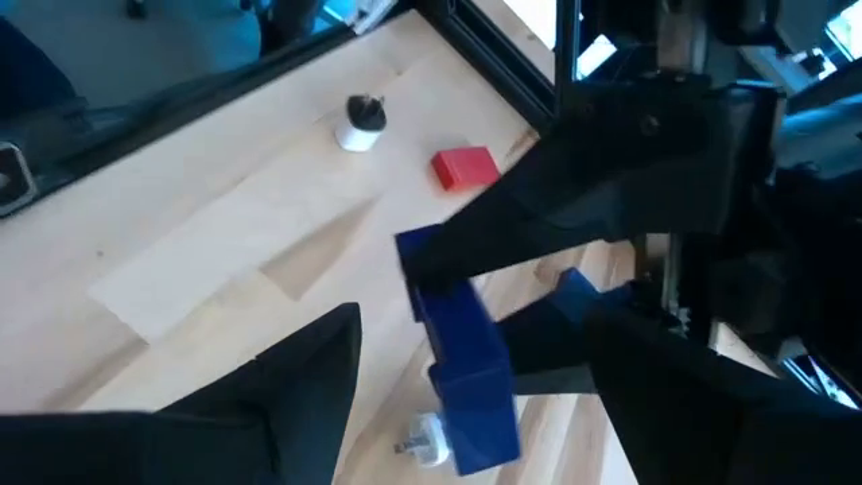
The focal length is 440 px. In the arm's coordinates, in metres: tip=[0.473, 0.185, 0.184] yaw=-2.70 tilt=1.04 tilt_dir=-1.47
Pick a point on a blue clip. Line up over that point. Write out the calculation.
Blue clip: at (472, 369)
Going straight down, the gripper lands at: (293, 436)
Error right in the picture ~ -0.009 m, after correcting for the viewing angle (in raw pixels, the point is right of the landing spot)
Error up in the picture ~ -0.017 m, after correcting for the viewing angle (in raw pixels, the point is above the landing spot)
Picture right, in the arm's axes = (cos(yaw), sin(yaw)) = (cos(-2.70), sin(-2.70)) = (-0.904, -0.427)
Picture up, in the arm's axes = (-sin(yaw), cos(yaw)) = (0.427, -0.904)
Move = error right * picture right + error up * picture up = -0.009 * (-0.904, -0.427) + (-0.017) * (0.427, -0.904) = (0.001, 0.019) m
New position = tip + move = (0.473, 0.185) + (0.001, 0.019) = (0.474, 0.204) m
Distance to move = sqrt(0.001**2 + 0.019**2) = 0.019 m
Lined up before moving (within 0.02 m)? 0.019 < 0.02, so yes
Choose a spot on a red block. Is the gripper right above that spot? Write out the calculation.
Red block: at (465, 167)
Going straight down, the gripper lands at: (293, 436)
Error right in the picture ~ 0.105 m
Error up in the picture ~ 0.231 m
Picture right, in the arm's axes = (cos(yaw), sin(yaw)) = (cos(-2.70), sin(-2.70)) = (-0.904, -0.427)
Picture up, in the arm's axes = (-sin(yaw), cos(yaw)) = (0.427, -0.904)
Move = error right * picture right + error up * picture up = 0.105 * (-0.904, -0.427) + 0.231 * (0.427, -0.904) = (0.004, -0.254) m
New position = tip + move = (0.473, 0.185) + (0.004, -0.254) = (0.477, -0.069) m
Distance to move = sqrt(0.004**2 + (-0.254)**2) = 0.254 m
Lined up (within 0.02 m)? 0.254 >= 0.02, so no
